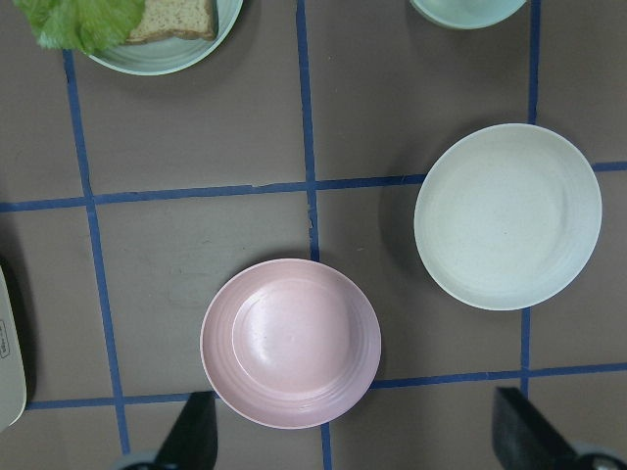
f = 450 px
Check: the pink plate at pixel [289, 342] lies to the left of the end effector?
Answer:
Yes
The cream plate at pixel [506, 215], left or right of the fingertips, and how much (metres)?
Answer:
0.200 right
Looking through the wrist camera, do I go up or down to face the cream plate at pixel [506, 215] head-on?
Answer:
up
